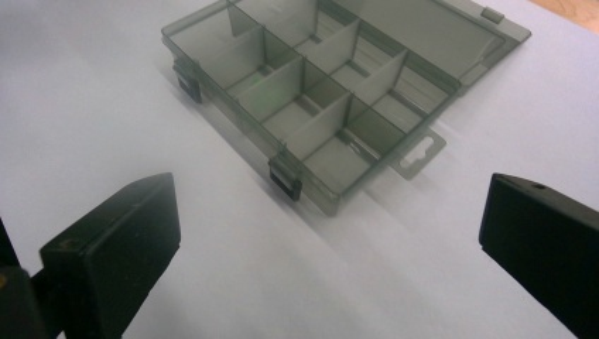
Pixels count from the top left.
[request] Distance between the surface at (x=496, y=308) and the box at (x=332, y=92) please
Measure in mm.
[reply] approx 174mm
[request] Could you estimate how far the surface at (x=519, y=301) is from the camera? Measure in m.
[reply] The depth is 0.186m.
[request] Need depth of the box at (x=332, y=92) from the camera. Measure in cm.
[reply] I'd say 22.4cm.
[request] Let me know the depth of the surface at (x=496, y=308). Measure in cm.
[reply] I'd say 18.4cm.
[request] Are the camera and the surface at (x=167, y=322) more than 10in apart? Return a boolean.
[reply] False
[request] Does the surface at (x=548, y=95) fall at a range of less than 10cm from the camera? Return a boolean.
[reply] False
